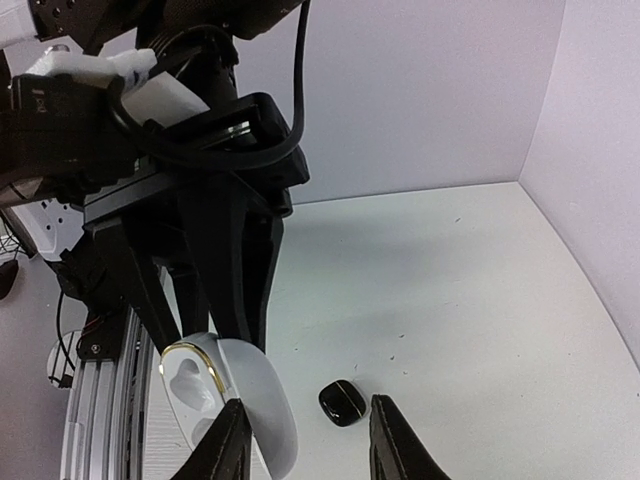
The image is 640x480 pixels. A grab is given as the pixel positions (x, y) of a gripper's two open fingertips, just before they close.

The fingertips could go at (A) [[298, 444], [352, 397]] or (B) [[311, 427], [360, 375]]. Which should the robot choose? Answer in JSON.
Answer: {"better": "B", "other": "finger_hits_object"}

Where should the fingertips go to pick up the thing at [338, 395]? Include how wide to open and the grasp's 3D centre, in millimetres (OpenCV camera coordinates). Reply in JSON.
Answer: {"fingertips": [[318, 421], [364, 388]], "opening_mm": 67, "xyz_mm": [34, 191, 367]}

